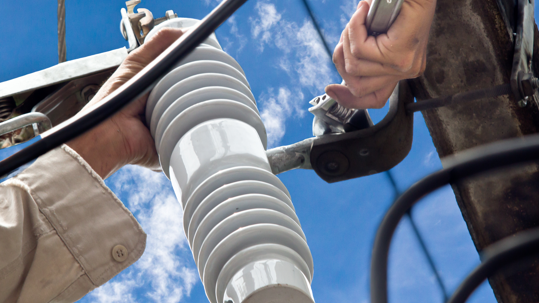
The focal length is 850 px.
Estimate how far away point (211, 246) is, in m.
0.714
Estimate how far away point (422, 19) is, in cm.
98.9
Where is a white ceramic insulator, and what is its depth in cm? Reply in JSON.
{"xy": [232, 194], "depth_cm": 72.7}
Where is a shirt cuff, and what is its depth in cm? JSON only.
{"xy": [84, 214], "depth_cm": 73.8}
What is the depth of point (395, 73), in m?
1.027
